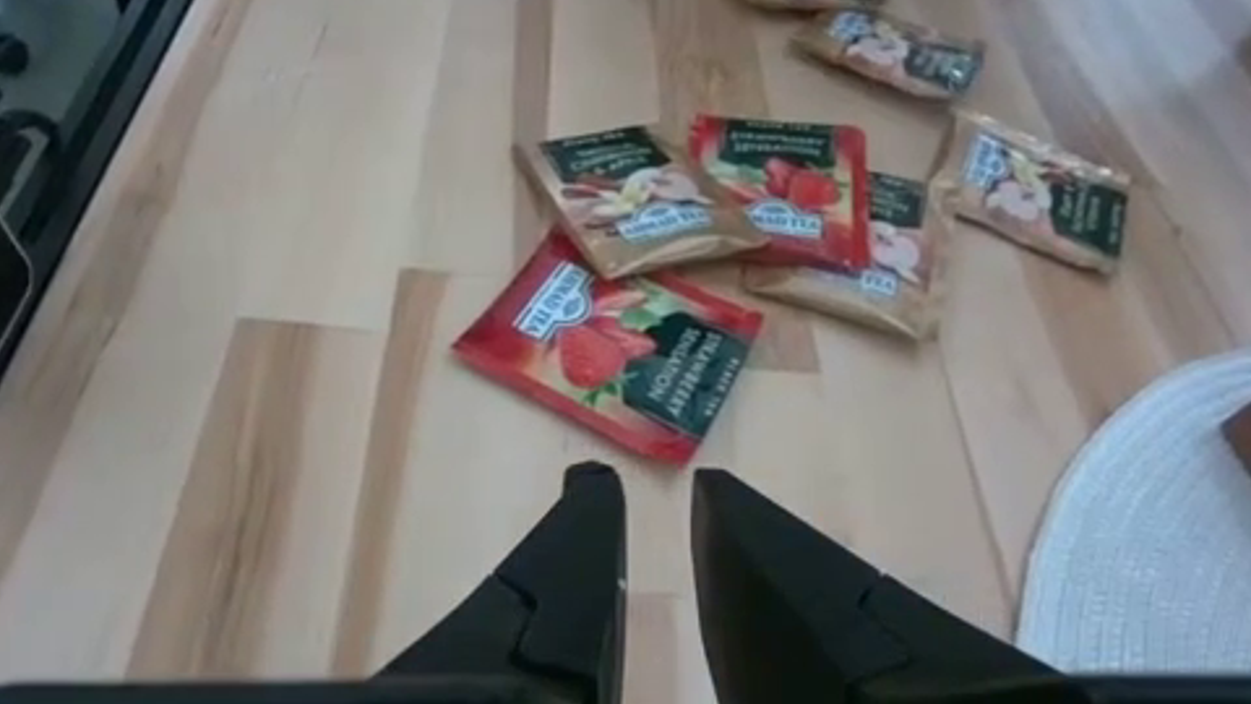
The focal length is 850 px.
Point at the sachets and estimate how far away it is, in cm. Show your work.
Location: (637, 350)
Endpoints: (501, 292), (725, 397)
Apparent span = √((725 − 501)² + (397 − 292)²) = 247 px
Physical span ≈ 7.4 cm
Distance from the camera = focal length × physical span ÷ apparent span = 850 × 7.4 ÷ 247 = 25.5 cm
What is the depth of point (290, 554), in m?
0.20
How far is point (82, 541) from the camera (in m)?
0.20
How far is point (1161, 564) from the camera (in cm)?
23.7
